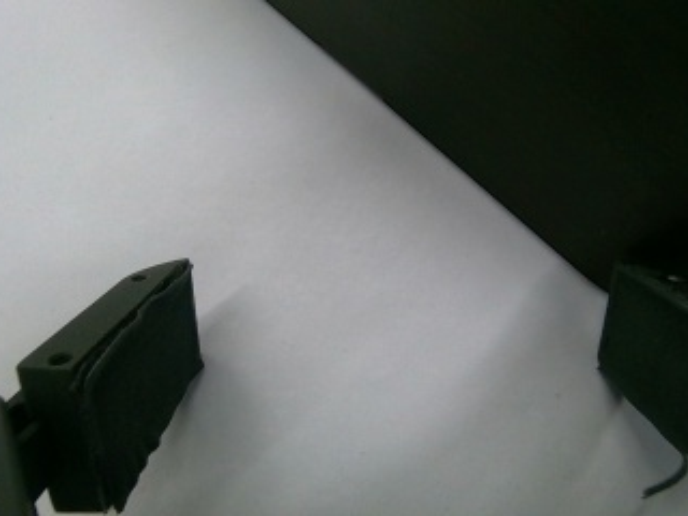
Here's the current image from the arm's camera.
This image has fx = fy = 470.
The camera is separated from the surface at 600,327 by 3.7 inches.
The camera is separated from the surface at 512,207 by 4.5 inches.
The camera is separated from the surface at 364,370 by 3.6 inches.
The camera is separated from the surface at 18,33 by 6.1 inches.
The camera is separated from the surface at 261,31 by 5.9 inches.
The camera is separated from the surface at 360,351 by 3.7 inches.
